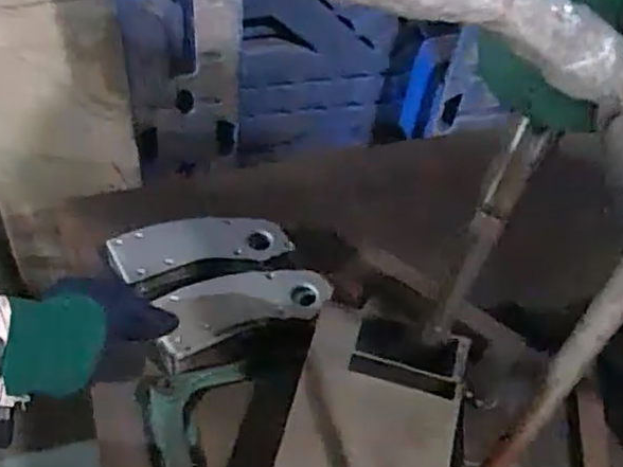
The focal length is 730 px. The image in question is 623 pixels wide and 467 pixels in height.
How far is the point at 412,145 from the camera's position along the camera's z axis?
878 millimetres

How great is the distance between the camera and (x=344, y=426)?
52.1cm

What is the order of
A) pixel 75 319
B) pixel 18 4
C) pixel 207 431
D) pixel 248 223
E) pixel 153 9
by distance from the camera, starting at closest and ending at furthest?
pixel 75 319
pixel 207 431
pixel 248 223
pixel 153 9
pixel 18 4

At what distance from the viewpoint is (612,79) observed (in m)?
0.21

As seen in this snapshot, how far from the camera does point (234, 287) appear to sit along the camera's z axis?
69.1cm

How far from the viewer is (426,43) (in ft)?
3.49

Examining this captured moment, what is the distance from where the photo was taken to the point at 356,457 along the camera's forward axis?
1.664 ft

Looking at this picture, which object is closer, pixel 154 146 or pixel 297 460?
pixel 297 460

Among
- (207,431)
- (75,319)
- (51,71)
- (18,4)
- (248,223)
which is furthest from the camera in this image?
(51,71)

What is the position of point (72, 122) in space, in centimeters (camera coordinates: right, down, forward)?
(-37.6, -17.5, 112.4)

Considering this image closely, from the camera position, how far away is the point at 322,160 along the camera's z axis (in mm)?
888

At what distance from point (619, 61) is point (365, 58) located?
910mm

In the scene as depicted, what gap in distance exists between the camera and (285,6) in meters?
0.99

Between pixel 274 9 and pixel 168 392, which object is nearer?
pixel 168 392

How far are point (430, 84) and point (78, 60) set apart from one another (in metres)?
0.52

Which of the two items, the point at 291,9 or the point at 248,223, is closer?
the point at 248,223

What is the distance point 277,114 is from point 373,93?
0.15 metres

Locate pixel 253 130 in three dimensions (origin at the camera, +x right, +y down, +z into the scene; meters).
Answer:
(-0.095, -0.163, 1.177)

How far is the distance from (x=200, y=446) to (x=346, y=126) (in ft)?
2.33

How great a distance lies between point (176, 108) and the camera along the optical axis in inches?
36.61

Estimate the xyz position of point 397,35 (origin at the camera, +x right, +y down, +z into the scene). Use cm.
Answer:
(11.6, -27.2, 105.4)

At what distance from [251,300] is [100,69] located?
1.815ft

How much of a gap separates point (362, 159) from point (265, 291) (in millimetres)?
258
